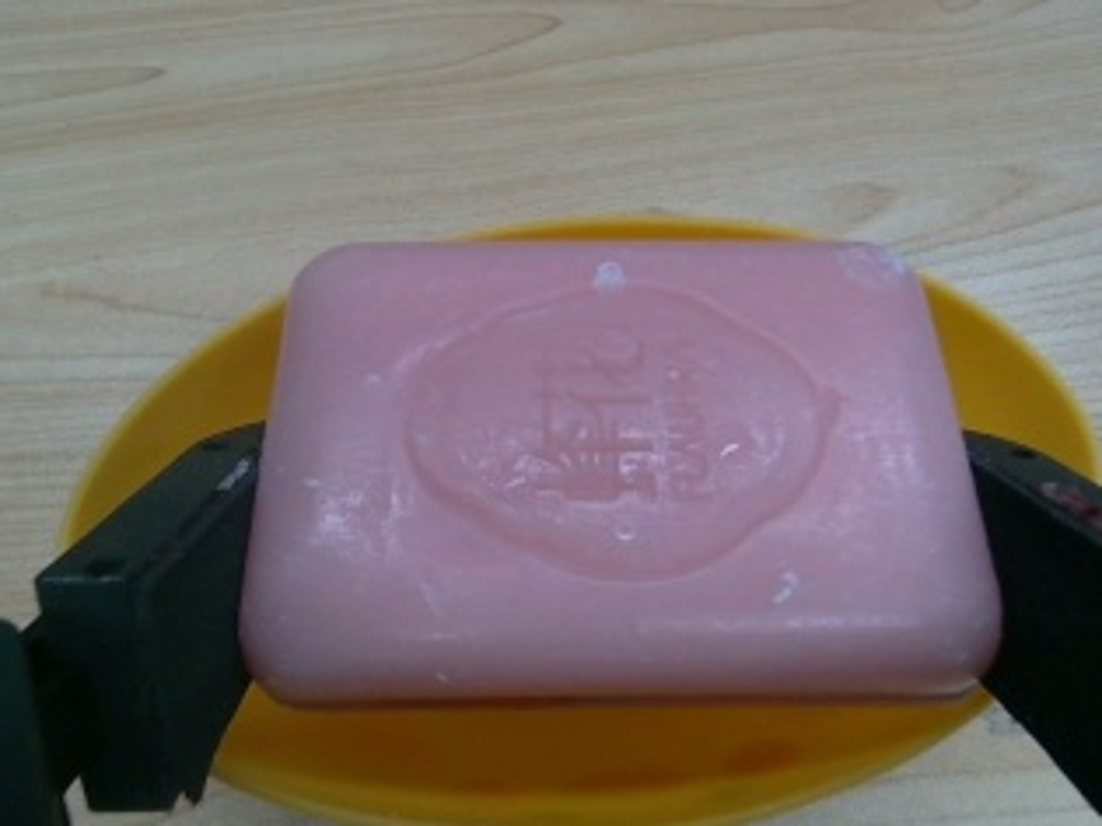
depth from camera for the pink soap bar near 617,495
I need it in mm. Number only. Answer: 75
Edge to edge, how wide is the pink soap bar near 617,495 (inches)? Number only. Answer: 1.9
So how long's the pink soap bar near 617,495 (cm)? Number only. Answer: 7.3
